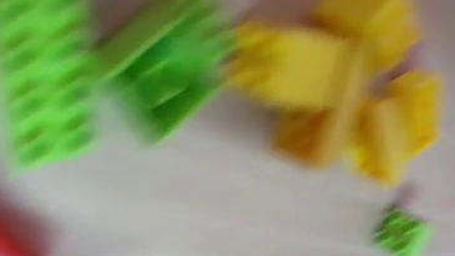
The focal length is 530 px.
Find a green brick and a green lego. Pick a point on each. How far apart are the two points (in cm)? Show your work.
Green brick: pixel (163, 58), depth ~ 17.1 cm
Green lego: pixel (34, 15), depth ~ 16.5 cm
Difference across the image ~ 4.3 cm
Depth difference = 17.1 - 16.5 = 0.6 cm
Total distance = sqrt(difference across the image**2 + depth difference**2) = sqrt(4.3**2 + 0.6**2) = 4.3 cm
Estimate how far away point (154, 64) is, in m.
0.170
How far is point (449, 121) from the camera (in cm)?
37.2
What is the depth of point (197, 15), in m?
0.197
